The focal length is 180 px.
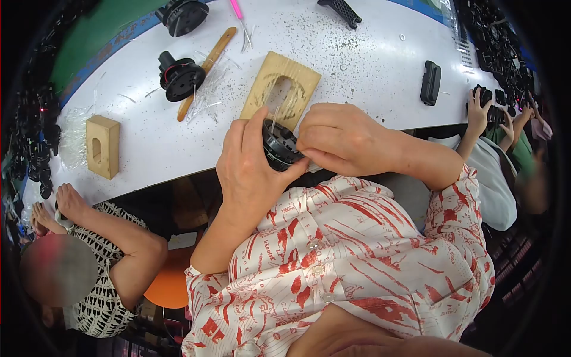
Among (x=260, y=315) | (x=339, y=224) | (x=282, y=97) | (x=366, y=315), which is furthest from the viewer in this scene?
(x=282, y=97)

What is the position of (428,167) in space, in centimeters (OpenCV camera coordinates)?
(21.1, -2.1, 19.7)

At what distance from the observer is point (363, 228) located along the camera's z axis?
0.583ft

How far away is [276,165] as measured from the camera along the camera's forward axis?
21.6 cm

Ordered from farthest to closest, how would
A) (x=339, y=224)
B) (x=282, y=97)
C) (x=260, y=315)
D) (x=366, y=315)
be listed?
(x=282, y=97)
(x=339, y=224)
(x=260, y=315)
(x=366, y=315)

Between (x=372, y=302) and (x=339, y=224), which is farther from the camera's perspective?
(x=339, y=224)

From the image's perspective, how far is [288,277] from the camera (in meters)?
0.174

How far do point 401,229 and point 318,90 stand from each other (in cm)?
24.7

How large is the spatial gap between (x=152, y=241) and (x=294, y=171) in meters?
0.328

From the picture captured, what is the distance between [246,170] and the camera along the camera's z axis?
191 mm

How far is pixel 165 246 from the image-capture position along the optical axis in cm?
33.7

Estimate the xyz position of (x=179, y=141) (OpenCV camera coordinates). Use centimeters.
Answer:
(-18.6, -7.5, 29.4)

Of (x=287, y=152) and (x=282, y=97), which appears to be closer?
(x=287, y=152)

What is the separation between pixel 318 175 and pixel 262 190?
11.8 centimetres

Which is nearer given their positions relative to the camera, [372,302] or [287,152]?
[372,302]

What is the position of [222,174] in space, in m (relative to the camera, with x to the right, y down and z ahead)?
(-0.069, -0.009, 0.214)

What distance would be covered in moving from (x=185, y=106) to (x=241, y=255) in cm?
24.9

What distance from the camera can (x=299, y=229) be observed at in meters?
0.204

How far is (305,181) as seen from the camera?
0.287 meters

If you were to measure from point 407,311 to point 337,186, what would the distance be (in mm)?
197

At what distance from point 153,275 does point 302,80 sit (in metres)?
0.470

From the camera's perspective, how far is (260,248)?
204 millimetres

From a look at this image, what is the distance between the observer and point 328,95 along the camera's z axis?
28.4cm
